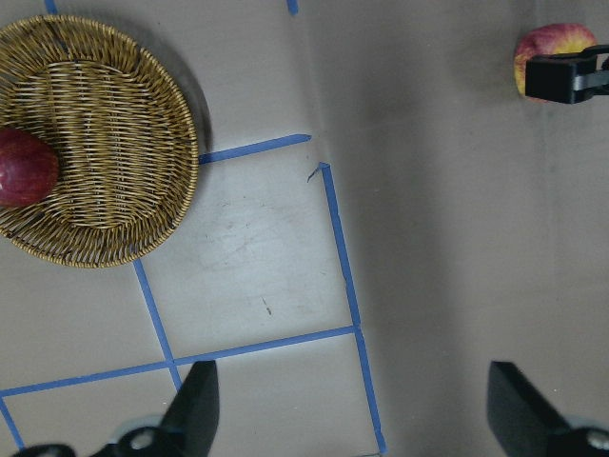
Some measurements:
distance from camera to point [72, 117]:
46.3 centimetres
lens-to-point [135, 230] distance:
48.7 centimetres
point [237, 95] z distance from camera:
46.2 centimetres
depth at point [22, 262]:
51.5 centimetres
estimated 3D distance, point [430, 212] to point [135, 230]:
32.7 centimetres
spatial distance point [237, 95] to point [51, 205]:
23.8 centimetres
